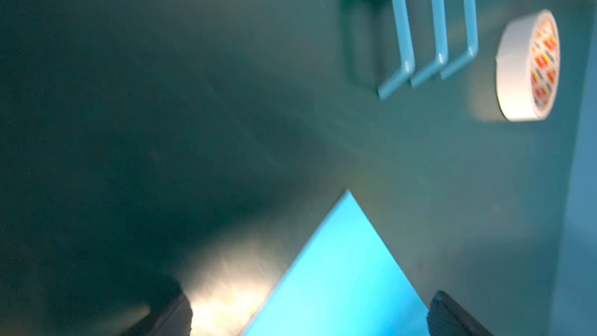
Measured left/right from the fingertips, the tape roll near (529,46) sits 18.9 cm right.
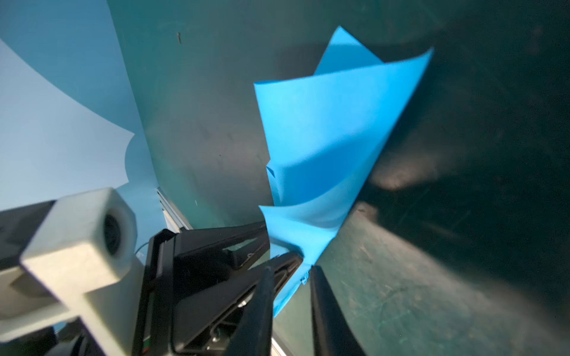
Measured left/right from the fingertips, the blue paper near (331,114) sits 2.2 cm right.
